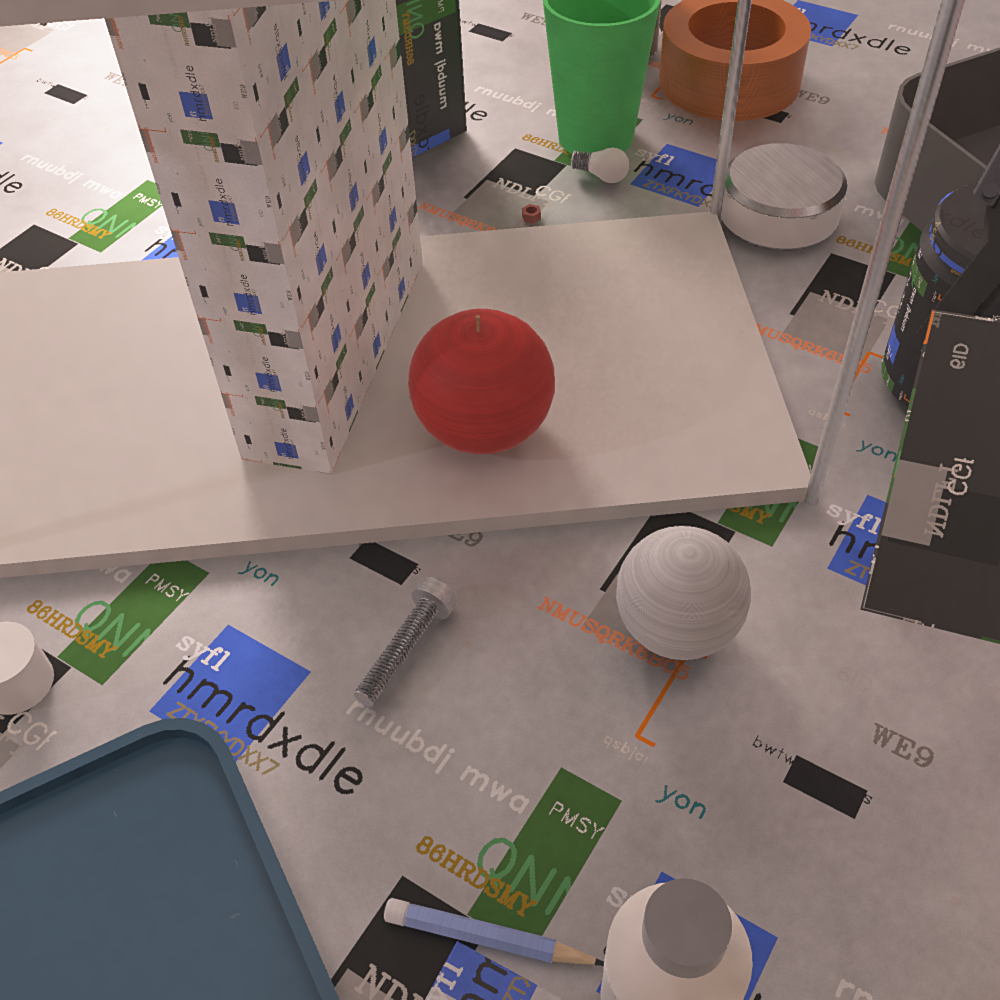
Can you tell if the can at (783, 196) is more than 60 in away from the camera? True or false?
false

How far does the bottle at (676, 946) sit from the bulb at (602, 163), in inches? Just the number.
23.5

Does the bottle at (676, 946) sit beyond the 30 in mark from the camera? True or false?
false

Can you tell how far the spot at pixel (211, 786) is from the camera, in inches? Just the number.
21.3

Quick one: depth of the bulb at (602, 163), in inches? Just the number.
32.6

Estimate depth: the spot at pixel (56, 874). (in inches) Just the number.
20.3

Estimate how far from the lens the spot at pixel (442, 70) is. (in inches) Just the number.
33.1

Give me the depth of the spot at pixel (919, 495). (in inches) Just the number.
10.5

